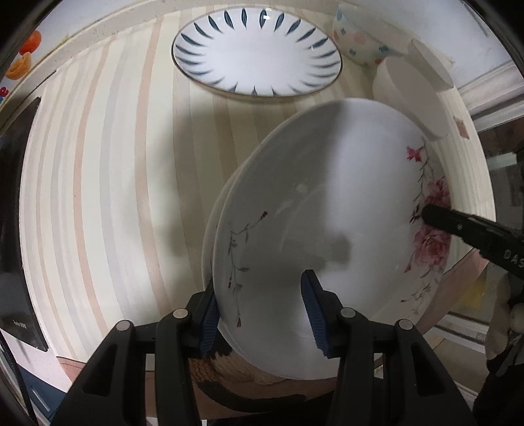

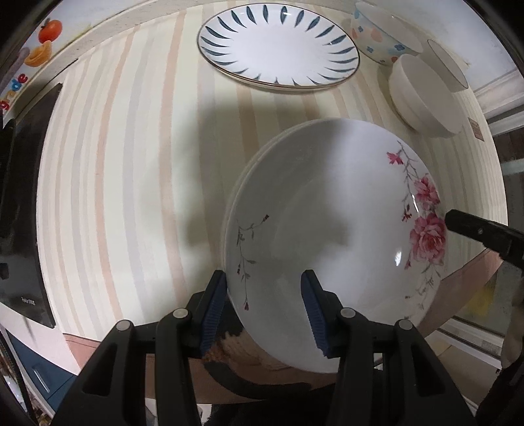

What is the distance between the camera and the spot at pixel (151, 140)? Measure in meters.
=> 0.159 m
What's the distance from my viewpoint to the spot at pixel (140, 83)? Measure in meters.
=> 0.159 m
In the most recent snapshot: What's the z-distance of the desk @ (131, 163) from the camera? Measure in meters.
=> 0.157 m
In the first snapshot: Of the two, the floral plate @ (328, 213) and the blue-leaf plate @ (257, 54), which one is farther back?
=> the blue-leaf plate
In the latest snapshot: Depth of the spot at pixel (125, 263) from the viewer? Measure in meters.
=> 0.154 m
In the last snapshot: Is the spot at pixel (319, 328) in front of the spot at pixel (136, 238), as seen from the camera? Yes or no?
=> yes
